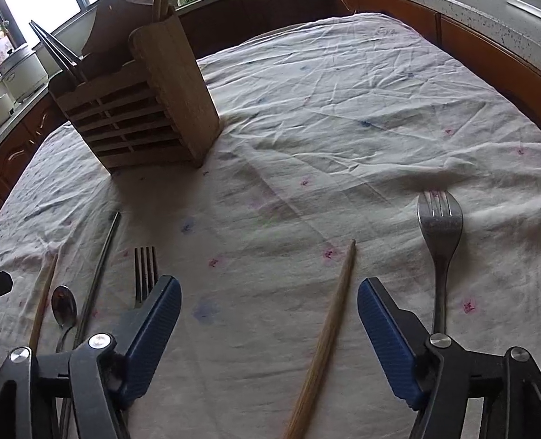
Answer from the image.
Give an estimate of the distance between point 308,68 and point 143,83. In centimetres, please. 21.6 cm
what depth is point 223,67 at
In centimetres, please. 42.7 cm
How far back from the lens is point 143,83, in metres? 0.213 m
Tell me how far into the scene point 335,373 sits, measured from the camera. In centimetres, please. 13.3 cm
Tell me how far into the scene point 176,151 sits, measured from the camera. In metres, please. 0.271 m
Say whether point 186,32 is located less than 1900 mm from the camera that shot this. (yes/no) yes
